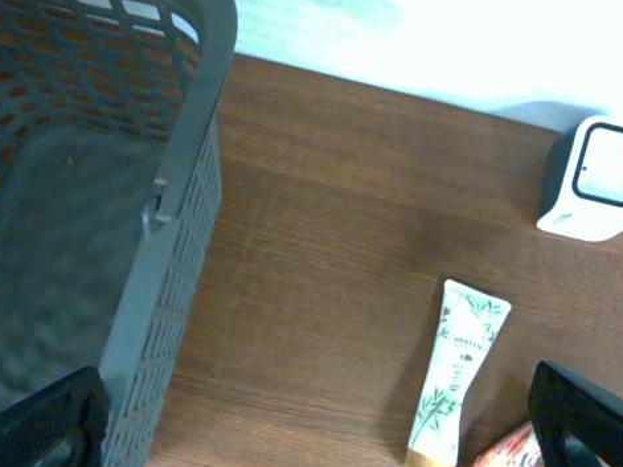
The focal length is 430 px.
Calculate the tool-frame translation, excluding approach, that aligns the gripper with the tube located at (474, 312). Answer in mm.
171 millimeters to the right, 217 millimeters down

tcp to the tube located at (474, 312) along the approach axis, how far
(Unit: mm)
327 millimeters

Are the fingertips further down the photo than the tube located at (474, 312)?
yes

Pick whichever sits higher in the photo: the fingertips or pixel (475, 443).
the fingertips

